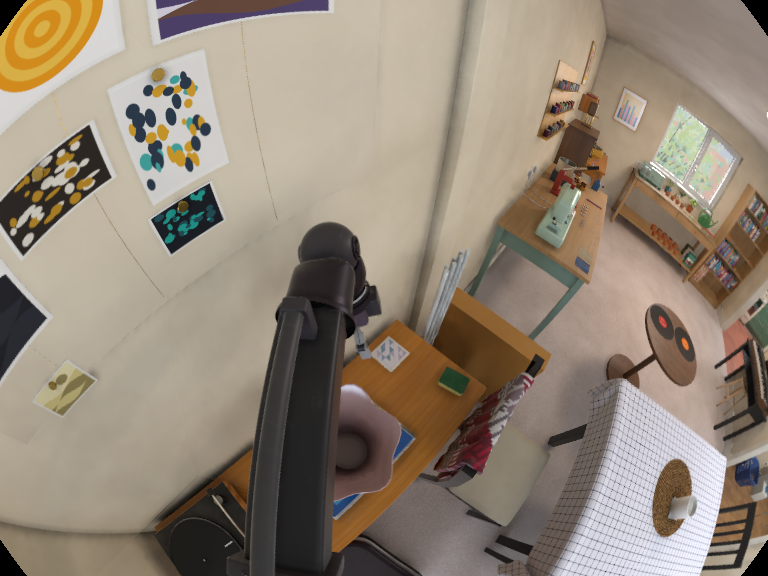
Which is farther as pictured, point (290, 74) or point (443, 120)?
point (443, 120)

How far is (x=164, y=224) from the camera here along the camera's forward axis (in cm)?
24.1

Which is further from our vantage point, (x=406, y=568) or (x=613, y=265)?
(x=613, y=265)

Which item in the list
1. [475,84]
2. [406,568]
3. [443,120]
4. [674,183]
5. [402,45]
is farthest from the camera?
[674,183]

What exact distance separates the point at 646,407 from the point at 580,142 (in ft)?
7.750

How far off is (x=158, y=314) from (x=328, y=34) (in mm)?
434

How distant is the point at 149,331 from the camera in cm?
29.0

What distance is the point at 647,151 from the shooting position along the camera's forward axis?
2.369 metres

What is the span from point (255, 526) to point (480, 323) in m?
1.174

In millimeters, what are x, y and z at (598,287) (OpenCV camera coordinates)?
(2206, -5, 2251)

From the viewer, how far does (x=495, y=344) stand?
116.9 centimetres

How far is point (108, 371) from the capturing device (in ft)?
0.805

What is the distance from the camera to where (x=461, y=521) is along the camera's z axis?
3.696 feet

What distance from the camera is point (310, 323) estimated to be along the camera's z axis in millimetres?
209

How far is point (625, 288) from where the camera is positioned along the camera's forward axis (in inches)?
89.40

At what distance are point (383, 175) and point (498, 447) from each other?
3.794ft

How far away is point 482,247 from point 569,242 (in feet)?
1.902

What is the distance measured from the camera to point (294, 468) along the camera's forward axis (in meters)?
0.163

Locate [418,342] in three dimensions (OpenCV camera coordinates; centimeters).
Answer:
(12.6, 19.8, 98.8)

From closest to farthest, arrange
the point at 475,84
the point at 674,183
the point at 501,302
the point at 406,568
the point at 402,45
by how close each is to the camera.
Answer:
the point at 402,45 < the point at 475,84 < the point at 406,568 < the point at 501,302 < the point at 674,183

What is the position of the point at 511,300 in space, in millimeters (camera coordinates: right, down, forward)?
(1044, 102, 2102)

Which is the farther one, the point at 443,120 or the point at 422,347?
the point at 422,347

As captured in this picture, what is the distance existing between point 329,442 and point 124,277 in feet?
0.977
